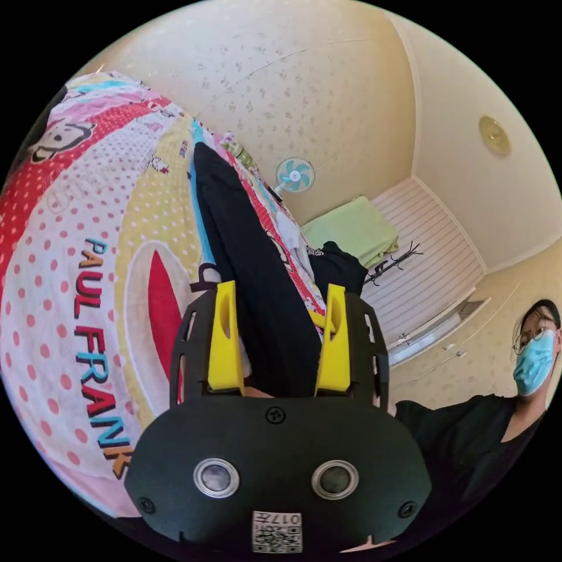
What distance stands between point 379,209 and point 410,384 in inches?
113.76

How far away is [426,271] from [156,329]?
3.221m

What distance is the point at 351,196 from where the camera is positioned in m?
2.436

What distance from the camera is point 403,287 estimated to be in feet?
7.519

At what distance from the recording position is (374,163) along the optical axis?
1905 mm

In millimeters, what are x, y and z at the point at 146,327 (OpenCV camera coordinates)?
(-123, 35, 115)

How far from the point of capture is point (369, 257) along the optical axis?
7.853 ft

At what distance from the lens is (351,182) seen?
7.120ft

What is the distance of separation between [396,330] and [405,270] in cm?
100.5

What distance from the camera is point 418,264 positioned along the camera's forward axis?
7.253 ft

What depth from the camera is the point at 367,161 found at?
186.5 cm

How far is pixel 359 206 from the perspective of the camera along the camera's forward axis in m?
2.444

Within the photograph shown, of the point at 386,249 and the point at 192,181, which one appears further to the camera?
the point at 386,249

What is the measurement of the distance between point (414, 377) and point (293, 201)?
2552mm

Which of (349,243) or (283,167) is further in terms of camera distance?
(349,243)

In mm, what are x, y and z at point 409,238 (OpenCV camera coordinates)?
(2204, -863, 2327)

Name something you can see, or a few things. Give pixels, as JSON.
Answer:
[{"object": "patterned bed cover", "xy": [69, 281]}]

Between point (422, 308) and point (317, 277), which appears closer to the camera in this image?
point (317, 277)
